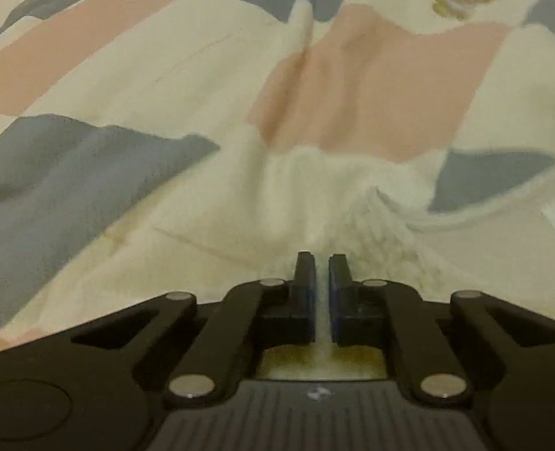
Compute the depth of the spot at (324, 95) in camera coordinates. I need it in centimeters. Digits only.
21.3
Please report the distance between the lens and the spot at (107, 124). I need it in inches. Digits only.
8.2
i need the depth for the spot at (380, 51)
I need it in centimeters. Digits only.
23.6
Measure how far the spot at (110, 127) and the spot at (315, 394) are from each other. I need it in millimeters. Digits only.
185
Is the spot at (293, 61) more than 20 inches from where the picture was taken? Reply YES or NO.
NO.
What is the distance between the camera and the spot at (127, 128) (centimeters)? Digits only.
20.4
